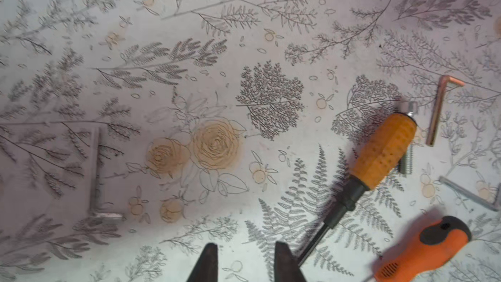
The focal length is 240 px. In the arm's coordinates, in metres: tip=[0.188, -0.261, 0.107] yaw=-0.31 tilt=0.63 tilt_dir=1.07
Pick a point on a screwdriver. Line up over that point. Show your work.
Screwdriver: pixel (442, 238)
Spot straight below the gripper: (227, 206)
Error right in the image ≈ 0.170 m
Error up in the image ≈ -0.024 m
Image right, in the arm's axes = (cos(yaw), sin(yaw)) = (cos(-0.31), sin(-0.31)) = (0.952, -0.305)
Image up, in the arm's axes = (-sin(yaw), cos(yaw)) = (0.305, 0.952)
Move = error right × image right + error up × image up = 0.170 × (0.952, -0.305) + (-0.024) × (0.305, 0.952) = (0.155, -0.075) m
Goal = tip + move = (0.188, -0.261) + (0.155, -0.075) = (0.343, -0.336) m
Length of the move = √(0.155² + (-0.075)²) = 0.172 m
Lined up already (within 0.02 m)? 0.172 ≥ 0.02, so no
